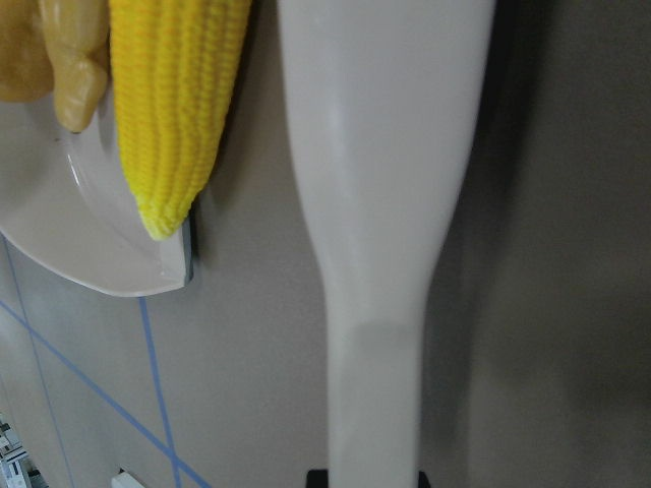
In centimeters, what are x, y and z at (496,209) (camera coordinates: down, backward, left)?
(-1.0, -13.8, -5.0)

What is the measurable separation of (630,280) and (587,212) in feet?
0.065

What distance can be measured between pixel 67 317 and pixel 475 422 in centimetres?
46.8

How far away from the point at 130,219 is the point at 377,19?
0.231 m

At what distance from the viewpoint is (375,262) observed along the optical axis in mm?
103

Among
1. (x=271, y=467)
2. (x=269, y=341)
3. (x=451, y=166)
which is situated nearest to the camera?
(x=451, y=166)

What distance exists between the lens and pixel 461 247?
150 mm

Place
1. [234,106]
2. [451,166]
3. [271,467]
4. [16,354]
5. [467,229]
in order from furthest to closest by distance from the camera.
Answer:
[16,354] → [271,467] → [234,106] → [467,229] → [451,166]

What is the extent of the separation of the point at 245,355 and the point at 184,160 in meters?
0.118

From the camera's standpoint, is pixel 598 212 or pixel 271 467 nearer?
pixel 598 212

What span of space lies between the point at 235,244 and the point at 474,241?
132 millimetres

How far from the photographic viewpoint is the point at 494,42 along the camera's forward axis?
0.126 meters

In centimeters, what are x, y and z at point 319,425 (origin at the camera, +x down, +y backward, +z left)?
(8.9, -22.9, 0.3)

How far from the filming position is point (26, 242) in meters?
0.271

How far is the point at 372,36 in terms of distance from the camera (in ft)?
0.293

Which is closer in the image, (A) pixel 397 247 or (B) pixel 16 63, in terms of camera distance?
(A) pixel 397 247

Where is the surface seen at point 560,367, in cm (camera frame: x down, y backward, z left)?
(3.7, -13.7, -6.8)

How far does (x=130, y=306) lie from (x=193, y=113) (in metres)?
0.230

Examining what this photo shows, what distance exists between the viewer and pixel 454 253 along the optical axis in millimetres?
152

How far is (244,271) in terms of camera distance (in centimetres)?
24.0

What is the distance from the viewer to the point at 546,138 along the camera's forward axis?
0.124 m

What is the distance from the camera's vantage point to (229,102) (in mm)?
191

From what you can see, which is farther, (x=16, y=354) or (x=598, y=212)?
(x=16, y=354)
